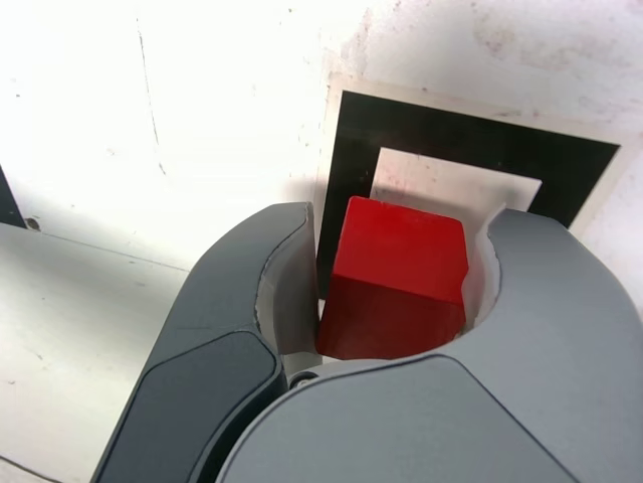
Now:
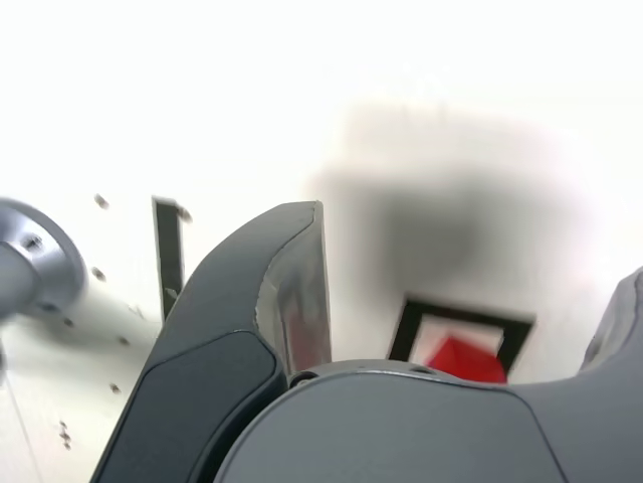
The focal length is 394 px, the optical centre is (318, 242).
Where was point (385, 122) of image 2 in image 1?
out of view
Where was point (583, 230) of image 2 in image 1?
out of view
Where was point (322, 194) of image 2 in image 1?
out of view
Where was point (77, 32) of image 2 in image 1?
out of view
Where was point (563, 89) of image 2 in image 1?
out of view
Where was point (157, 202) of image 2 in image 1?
out of view
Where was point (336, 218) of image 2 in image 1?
out of view
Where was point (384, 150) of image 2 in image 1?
out of view
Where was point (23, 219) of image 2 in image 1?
out of view
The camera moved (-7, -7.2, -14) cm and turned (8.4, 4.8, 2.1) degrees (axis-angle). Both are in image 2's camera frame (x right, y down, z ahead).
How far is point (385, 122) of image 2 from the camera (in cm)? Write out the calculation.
In image 1: out of view, so can't triangulate
Estimated depth ≈ 23.6 cm
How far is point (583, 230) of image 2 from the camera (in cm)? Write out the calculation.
In image 1: out of view, so can't triangulate
Estimated depth ≈ 25.1 cm
